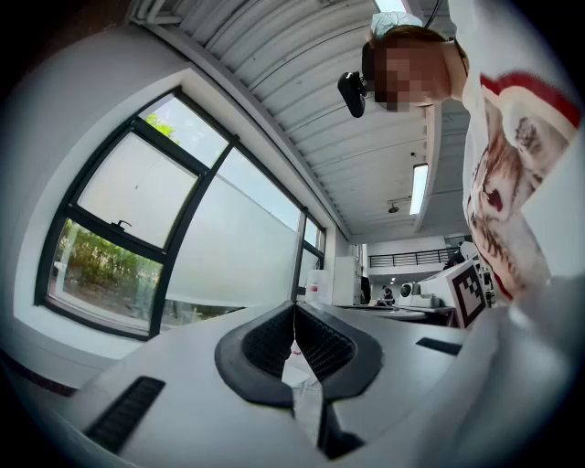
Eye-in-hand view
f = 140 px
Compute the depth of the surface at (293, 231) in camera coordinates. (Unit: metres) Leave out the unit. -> 2.41
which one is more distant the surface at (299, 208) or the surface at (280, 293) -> surface at (299, 208)
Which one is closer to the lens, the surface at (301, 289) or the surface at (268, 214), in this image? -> surface at (268, 214)
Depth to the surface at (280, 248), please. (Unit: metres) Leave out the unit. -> 2.05
